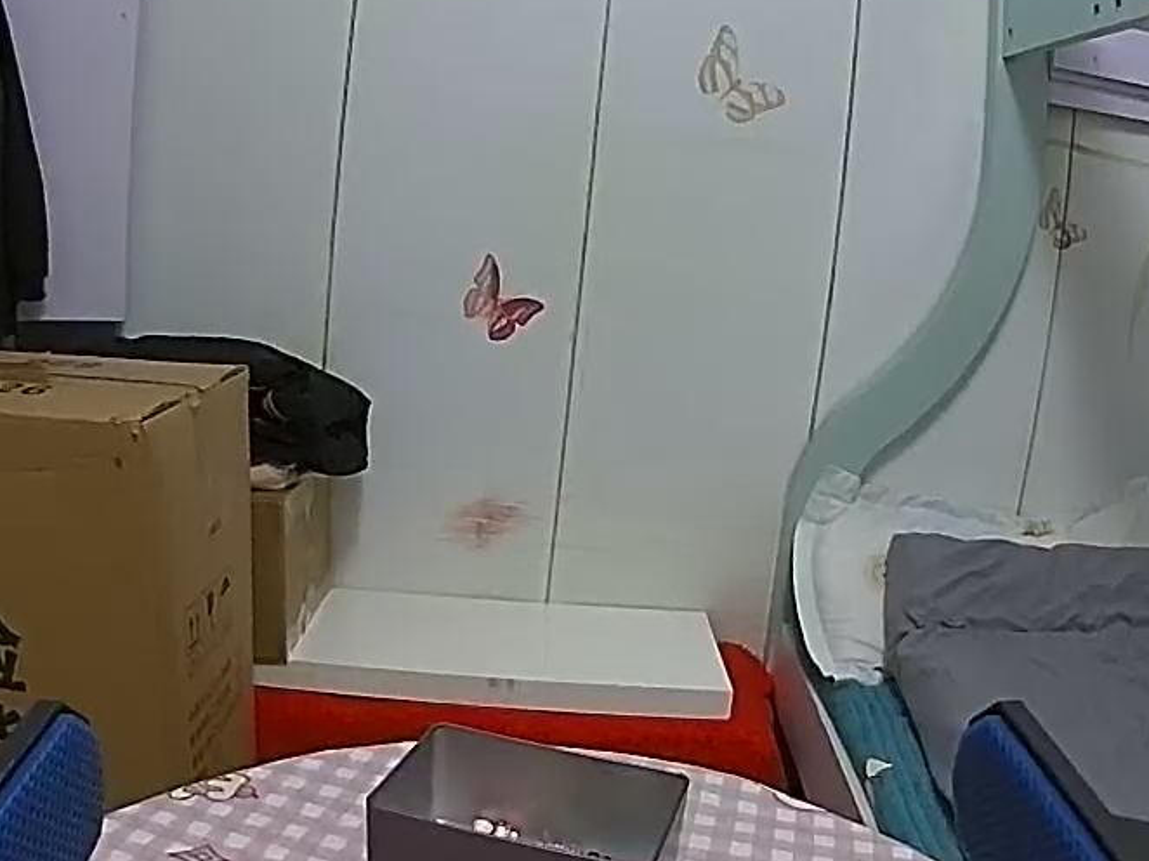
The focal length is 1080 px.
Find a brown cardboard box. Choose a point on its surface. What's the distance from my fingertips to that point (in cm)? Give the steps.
Where the fingertips would meet: pixel (532, 706), depth ≈ 12.9 cm
Brown cardboard box: pixel (290, 521), depth ≈ 146.5 cm
Ahead = object depth − fingertip depth = 146.5 − 12.9 = 133.6 cm
Right of the fingertips ≈ -32.4 cm
Down from the fingertips ≈ 11.8 cm
Total distance = √(ahead² + right² + down²) = √(133.6² + (-32.4)² + 11.8²) = 138.0 cm
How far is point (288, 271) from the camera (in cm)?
167.8
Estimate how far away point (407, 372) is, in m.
1.705
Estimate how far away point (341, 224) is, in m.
1.662
